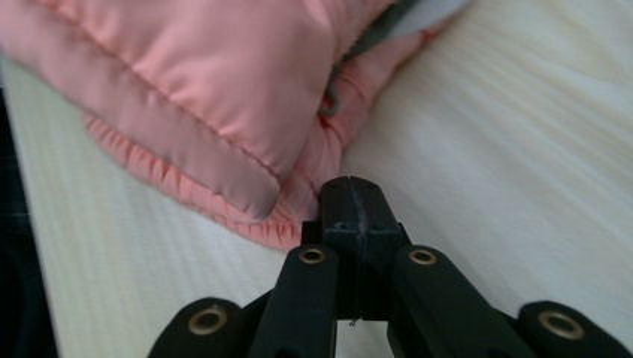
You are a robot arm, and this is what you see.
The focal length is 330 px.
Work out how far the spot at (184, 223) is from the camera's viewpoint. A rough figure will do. 14 centimeters
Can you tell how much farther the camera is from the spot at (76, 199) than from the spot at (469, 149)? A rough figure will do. 3 centimeters
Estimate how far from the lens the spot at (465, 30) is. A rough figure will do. 14 centimeters
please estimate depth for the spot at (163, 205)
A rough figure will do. 14 centimeters
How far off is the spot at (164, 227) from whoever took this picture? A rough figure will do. 14 centimeters
